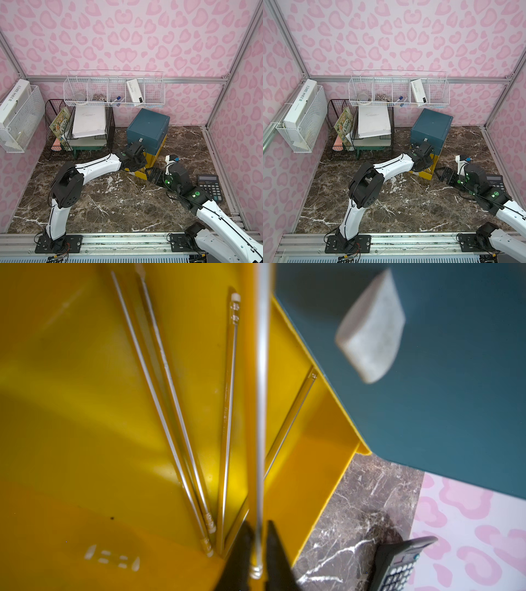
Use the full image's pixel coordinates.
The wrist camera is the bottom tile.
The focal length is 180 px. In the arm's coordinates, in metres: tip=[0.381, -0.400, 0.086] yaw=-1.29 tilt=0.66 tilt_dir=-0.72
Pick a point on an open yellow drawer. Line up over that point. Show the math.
Open yellow drawer: at (72, 405)
Spot straight below the gripper: (213, 483)
Error right in the picture ~ -0.078 m
Error up in the picture ~ 0.060 m
Picture right, in the arm's axes = (cos(yaw), sin(yaw)) = (cos(-1.29), sin(-1.29)) = (0.277, -0.961)
Picture up, in the arm's axes = (-sin(yaw), cos(yaw)) = (0.961, 0.277)
Move = error right * picture right + error up * picture up = -0.078 * (0.277, -0.961) + 0.060 * (0.961, 0.277) = (0.036, 0.092) m
Goal = tip + move = (0.381, -0.400) + (0.036, 0.092) = (0.417, -0.308) m
Length of the move = sqrt(0.036**2 + 0.092**2) = 0.099 m
Lined up before the move (within 0.02 m)? 0.099 >= 0.02, so no
